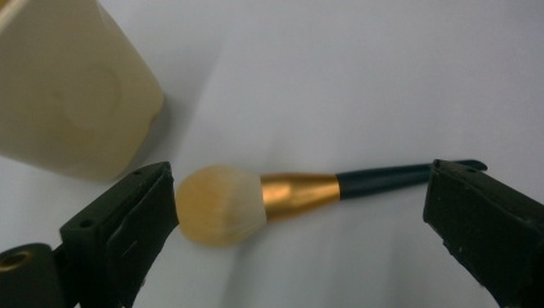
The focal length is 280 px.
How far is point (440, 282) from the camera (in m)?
0.163
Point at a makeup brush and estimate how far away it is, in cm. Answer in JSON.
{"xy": [229, 200], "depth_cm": 15.1}
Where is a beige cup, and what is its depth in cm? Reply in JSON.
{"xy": [82, 93], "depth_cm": 12.9}
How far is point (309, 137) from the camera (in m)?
0.193
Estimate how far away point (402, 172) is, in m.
0.172
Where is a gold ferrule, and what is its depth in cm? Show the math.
Location: (297, 193)
Endpoints: (264, 198), (339, 190)
Size in pixels = sqrt((339 - 264)**2 + (198 - 190)**2) = 75 px
True size ~ 4.5 cm
Depth = focal length * true size / size in pixels = 280 * 4.5 / 75 = 16.8 cm
